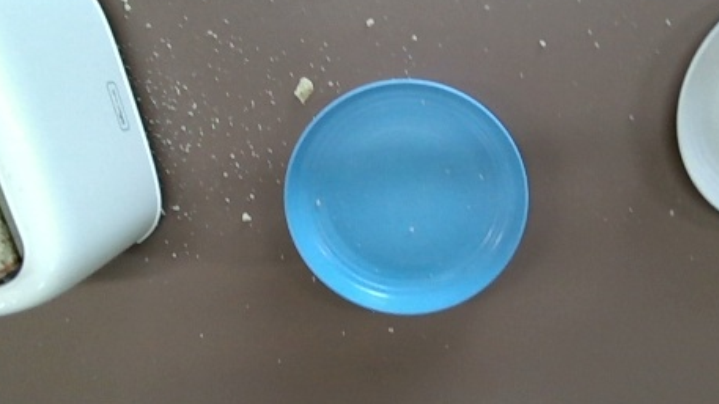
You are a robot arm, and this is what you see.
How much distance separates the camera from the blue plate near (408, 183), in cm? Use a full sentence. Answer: From where the picture was taken, the blue plate near (408, 183) is about 51.0 centimeters away.
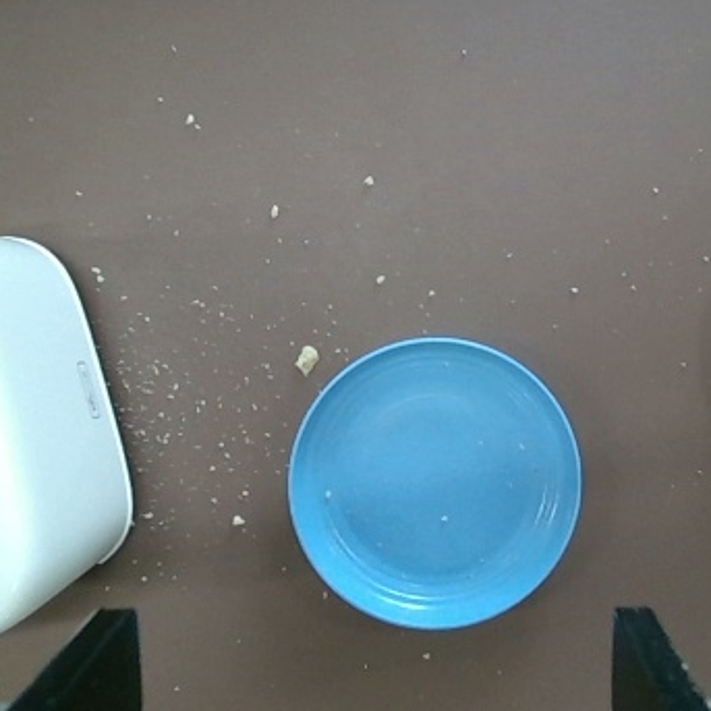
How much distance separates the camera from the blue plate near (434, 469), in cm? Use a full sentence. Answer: From where the picture was taken, the blue plate near (434, 469) is about 56.0 centimeters away.
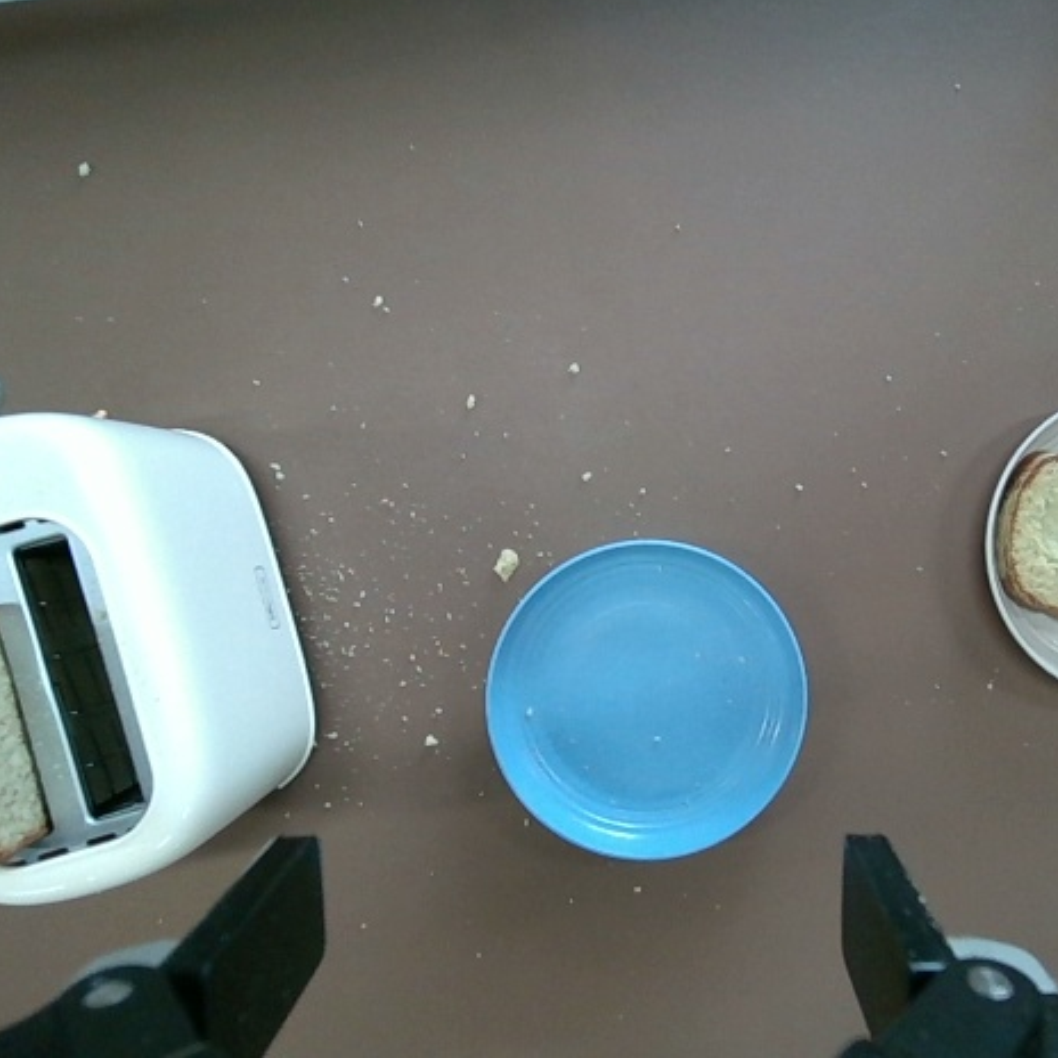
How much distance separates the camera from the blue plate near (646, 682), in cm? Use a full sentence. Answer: From where the picture was taken, the blue plate near (646, 682) is about 56.1 centimeters away.
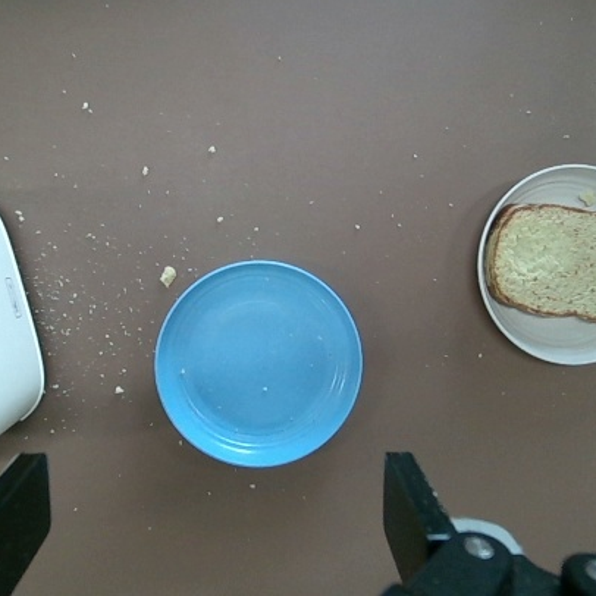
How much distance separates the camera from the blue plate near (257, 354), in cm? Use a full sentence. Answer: From where the picture was taken, the blue plate near (257, 354) is about 56.0 centimeters away.
